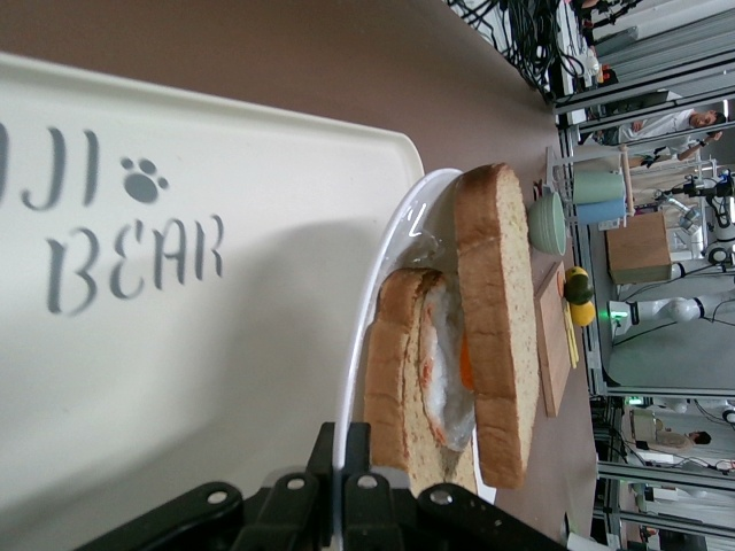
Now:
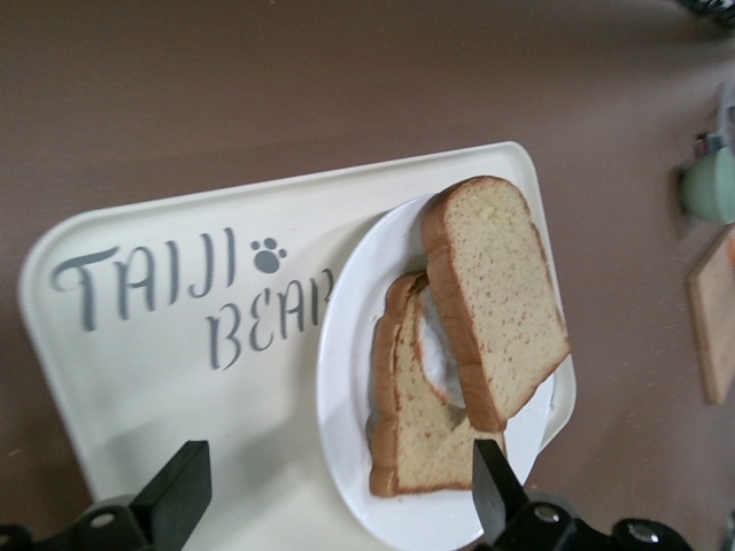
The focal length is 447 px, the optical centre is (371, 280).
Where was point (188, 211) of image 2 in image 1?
[32, 91]
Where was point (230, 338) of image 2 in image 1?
[81, 274]
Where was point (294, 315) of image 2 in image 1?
[173, 261]
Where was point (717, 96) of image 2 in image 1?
[545, 156]
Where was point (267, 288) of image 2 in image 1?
[139, 221]
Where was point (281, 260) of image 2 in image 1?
[161, 190]
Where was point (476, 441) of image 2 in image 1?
on the gripper
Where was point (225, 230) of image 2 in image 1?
[86, 132]
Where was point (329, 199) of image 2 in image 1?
[223, 136]
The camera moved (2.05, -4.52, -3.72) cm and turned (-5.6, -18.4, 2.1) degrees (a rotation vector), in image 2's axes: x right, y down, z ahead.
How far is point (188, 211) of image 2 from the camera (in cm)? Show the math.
In image 1: (32, 91)
Lens distortion: small
Without the rotation = (32, 91) rotated by (5.6, 18.4, -2.1) degrees = (204, 82)
Disparity in y = 82 - 211 = -129 px
Pixels from centre = 82 - 280 = -198 px
Depth = (focal length * move down - pixels from centre * move ahead) / disparity = (447 * (-4.52) - (-198) * (-3.72)) / (-129) = (-2020.44 - 736.56) / (-129) = -2757 / (-129) = 21.4 cm
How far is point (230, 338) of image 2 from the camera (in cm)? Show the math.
In image 1: (81, 274)
Lens distortion: small
Without the rotation = (81, 274) rotated by (5.6, 18.4, -2.1) degrees = (253, 240)
Disparity in y = 240 - 338 = -98 px
Pixels from centre = 240 - 280 = -40 px
Depth = (focal length * move down - pixels from centre * move ahead) / disparity = (447 * (-4.52) - (-40) * (-3.72)) / (-98) = (-2020.44 - 148.8) / (-98) = -2169.24 / (-98) = 22.1 cm
